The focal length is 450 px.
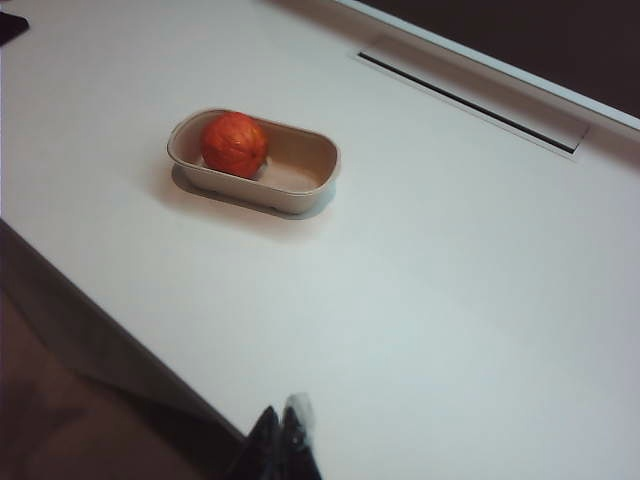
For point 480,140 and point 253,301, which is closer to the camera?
point 253,301

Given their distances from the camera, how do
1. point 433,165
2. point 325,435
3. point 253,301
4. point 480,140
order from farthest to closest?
point 480,140, point 433,165, point 253,301, point 325,435

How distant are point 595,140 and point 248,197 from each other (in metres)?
0.525

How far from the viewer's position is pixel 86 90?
2.071 ft

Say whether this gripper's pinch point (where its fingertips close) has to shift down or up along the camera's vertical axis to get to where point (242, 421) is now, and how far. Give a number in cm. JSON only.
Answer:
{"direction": "down", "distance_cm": 10.7}

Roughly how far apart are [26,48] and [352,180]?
1.788 feet

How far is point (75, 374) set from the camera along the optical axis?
109.3 cm

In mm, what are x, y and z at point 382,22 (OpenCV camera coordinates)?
(108, -410, 866)

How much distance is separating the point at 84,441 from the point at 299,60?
91.9 centimetres

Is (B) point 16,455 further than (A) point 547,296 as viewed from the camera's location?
Yes

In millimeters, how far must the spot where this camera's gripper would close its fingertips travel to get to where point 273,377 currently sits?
304

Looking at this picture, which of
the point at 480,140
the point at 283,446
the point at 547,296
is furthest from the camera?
the point at 480,140

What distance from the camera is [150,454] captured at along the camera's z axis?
991 millimetres

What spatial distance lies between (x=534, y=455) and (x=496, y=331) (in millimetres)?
112

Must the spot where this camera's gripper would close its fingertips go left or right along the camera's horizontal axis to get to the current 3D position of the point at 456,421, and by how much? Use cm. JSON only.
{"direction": "right", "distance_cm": 11.7}

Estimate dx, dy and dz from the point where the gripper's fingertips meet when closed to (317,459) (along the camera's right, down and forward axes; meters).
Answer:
(0.003, 0.131, 0.252)

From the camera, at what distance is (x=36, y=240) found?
456mm

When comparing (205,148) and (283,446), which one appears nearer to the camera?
(283,446)

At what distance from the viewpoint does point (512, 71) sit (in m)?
0.788

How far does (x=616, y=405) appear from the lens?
40.2 cm

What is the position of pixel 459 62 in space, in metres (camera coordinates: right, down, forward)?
(0.232, -0.305, 0.792)

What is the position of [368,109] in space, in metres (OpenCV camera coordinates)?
(0.063, -0.190, 0.671)

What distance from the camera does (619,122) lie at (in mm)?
716

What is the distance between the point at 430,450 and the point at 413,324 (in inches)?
4.46

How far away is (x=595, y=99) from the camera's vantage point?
0.711 metres

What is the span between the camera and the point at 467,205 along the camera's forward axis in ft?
1.821

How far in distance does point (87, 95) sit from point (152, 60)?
0.123 m
